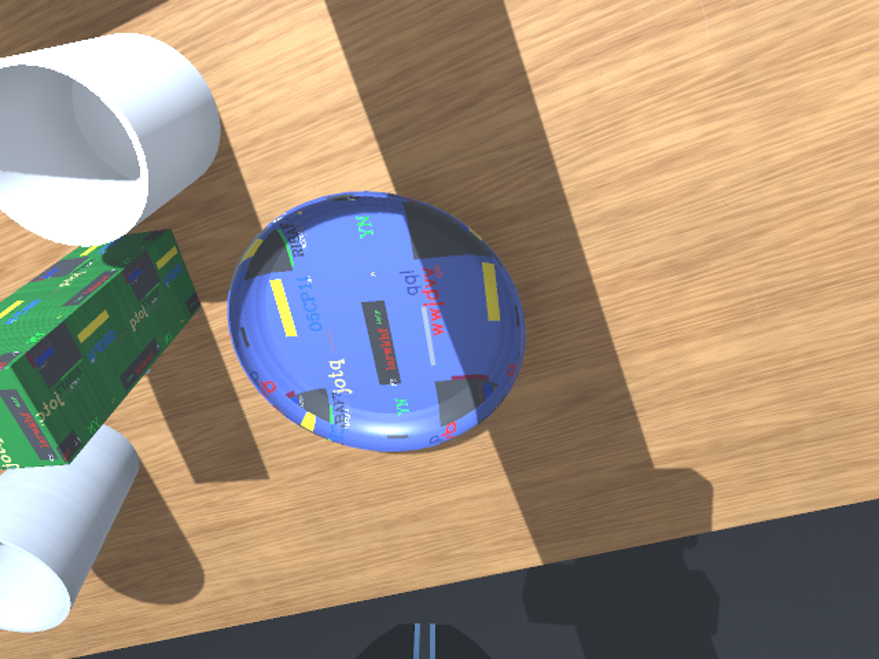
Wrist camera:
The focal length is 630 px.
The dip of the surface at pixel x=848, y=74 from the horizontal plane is 0 deg.
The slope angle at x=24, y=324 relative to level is 90 deg.
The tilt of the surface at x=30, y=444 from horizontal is 0 deg.
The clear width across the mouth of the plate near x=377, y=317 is 16.8 cm.
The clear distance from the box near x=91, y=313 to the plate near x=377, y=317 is 2.5 cm.
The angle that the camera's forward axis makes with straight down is 31 deg.
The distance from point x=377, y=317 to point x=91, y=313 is 15.0 cm.
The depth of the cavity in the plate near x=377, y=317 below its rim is 1.9 cm.
